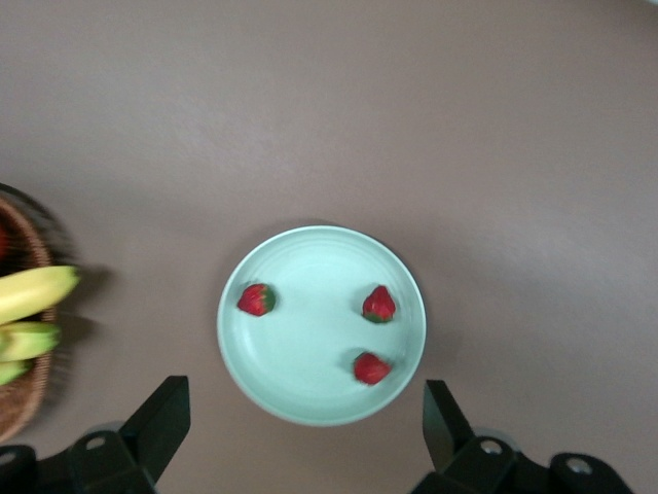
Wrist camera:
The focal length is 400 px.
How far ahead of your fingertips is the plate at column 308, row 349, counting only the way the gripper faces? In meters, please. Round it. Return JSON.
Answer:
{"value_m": 0.24}
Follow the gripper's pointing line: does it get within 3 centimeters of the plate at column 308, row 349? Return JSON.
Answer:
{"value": false}
